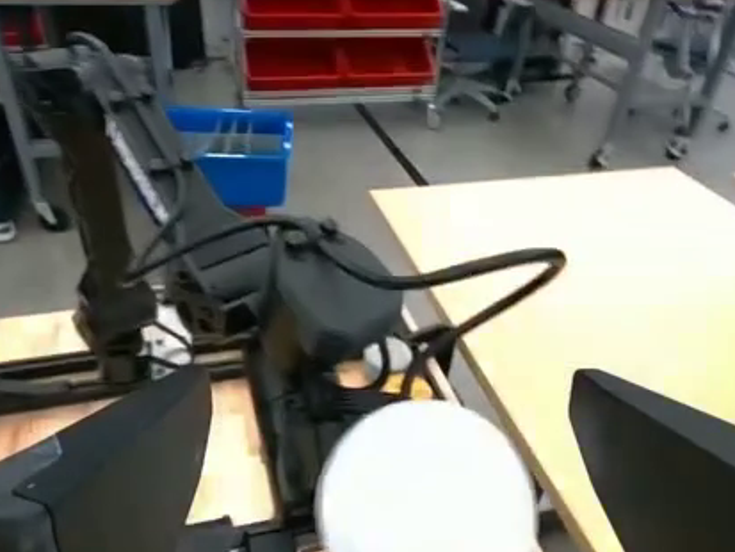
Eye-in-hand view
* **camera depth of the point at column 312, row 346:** 0.3 m
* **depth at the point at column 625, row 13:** 3.2 m
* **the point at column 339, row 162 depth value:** 3.2 m
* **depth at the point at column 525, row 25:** 3.9 m
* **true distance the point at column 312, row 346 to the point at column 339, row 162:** 3.0 m
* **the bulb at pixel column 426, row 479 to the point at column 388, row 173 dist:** 3.0 m
